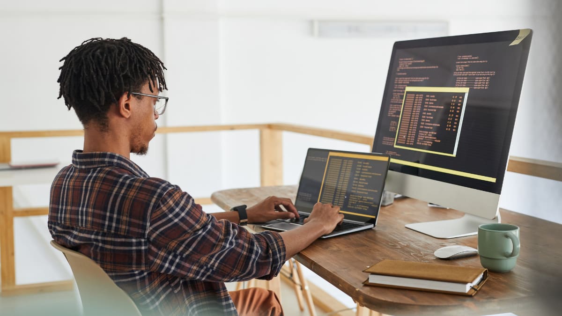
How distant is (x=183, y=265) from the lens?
0.91 meters

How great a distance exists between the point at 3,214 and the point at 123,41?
2.21m

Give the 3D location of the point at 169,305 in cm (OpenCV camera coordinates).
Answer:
(-20, 27, 96)

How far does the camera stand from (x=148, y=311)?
3.05 ft

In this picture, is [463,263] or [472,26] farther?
[472,26]

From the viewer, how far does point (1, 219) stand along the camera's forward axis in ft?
9.31

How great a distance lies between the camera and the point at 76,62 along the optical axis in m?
0.99

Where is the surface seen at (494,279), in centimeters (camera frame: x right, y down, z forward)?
(37, 21, 92)

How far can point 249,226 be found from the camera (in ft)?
4.53

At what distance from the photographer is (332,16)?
5.33 meters

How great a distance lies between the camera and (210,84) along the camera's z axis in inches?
193

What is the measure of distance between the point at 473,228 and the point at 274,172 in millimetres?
2183

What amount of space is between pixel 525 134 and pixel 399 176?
119 centimetres

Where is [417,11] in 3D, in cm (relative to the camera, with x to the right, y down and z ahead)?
(144, -155, 564)

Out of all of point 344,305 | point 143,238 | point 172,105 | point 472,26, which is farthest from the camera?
point 472,26

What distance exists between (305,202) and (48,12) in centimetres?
387

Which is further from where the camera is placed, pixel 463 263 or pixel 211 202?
pixel 211 202

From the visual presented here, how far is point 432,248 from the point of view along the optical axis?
111 centimetres

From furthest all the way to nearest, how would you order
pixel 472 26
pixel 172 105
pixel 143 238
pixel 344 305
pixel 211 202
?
pixel 472 26, pixel 172 105, pixel 211 202, pixel 344 305, pixel 143 238

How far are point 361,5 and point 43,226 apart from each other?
367 cm

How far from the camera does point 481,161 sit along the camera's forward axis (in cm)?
117

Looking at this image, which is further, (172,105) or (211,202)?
(172,105)

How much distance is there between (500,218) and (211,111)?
3.81 meters
